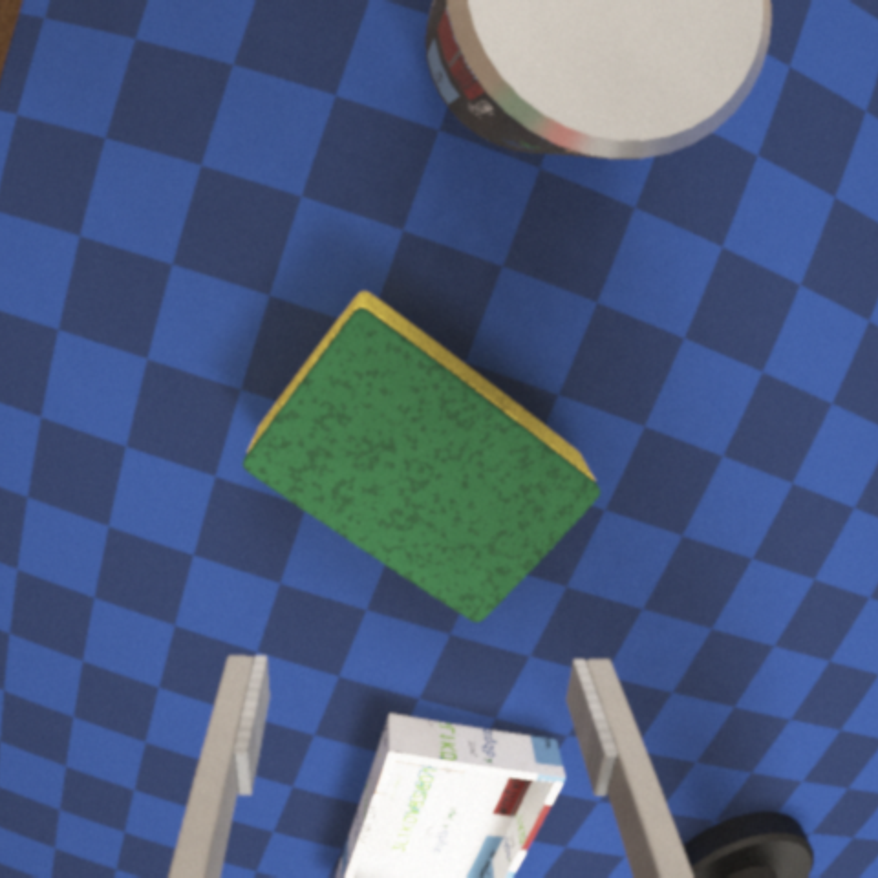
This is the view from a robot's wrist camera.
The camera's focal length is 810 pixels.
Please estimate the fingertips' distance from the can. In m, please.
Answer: 0.130
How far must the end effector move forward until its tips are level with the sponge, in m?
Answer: 0.116
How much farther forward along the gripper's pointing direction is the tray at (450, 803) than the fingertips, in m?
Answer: 0.148
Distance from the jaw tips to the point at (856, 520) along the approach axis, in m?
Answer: 0.148
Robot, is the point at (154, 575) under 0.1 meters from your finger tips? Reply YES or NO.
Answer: NO
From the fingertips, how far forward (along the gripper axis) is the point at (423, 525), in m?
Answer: 0.116
